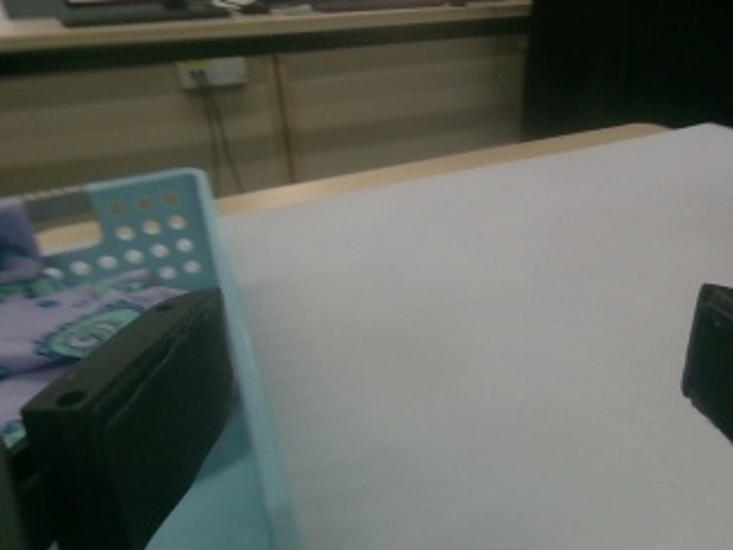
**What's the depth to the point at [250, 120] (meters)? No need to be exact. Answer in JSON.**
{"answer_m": 1.47}

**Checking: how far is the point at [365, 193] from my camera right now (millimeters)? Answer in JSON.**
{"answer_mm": 473}

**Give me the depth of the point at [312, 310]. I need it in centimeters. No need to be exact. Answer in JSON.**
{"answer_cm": 32}

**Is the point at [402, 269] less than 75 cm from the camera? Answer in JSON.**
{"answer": true}

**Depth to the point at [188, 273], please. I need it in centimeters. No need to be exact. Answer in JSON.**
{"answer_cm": 33}

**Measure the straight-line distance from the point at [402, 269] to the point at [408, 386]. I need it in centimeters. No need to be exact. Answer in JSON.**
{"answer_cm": 12}

